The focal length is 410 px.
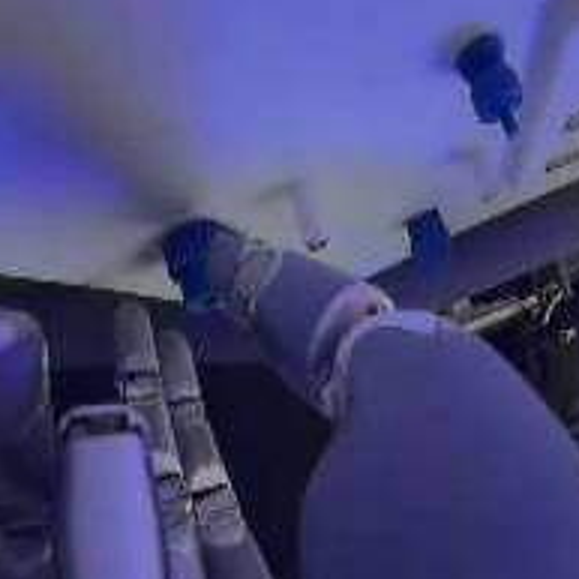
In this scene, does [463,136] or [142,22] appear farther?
[463,136]

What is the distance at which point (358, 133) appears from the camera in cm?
12.3

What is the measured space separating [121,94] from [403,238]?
178 millimetres

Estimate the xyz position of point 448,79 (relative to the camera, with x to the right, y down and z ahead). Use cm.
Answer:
(4.5, -5.1, 11.1)

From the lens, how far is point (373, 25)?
0.281ft

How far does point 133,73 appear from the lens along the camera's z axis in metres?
0.075

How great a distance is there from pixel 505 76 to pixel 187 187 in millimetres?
91

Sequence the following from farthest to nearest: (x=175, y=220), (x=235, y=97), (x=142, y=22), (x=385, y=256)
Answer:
(x=385, y=256) → (x=175, y=220) → (x=235, y=97) → (x=142, y=22)

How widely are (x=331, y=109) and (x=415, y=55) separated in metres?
0.025

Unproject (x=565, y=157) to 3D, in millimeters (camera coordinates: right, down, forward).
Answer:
(130, -57, 168)

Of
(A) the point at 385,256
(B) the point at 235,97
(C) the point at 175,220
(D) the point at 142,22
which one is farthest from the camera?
(A) the point at 385,256

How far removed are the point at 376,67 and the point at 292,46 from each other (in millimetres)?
26

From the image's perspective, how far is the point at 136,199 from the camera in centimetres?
11.1

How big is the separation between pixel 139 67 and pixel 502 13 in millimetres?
86

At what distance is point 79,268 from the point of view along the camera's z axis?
12.7cm

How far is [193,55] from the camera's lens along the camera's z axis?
78 millimetres

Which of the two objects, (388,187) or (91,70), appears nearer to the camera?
(91,70)

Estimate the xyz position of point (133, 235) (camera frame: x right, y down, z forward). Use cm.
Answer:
(-4.9, -1.5, 12.5)

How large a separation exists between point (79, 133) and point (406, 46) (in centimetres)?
7.7

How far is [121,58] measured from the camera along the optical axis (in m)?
0.071

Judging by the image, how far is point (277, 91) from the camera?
0.096m

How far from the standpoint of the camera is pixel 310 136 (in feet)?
0.383
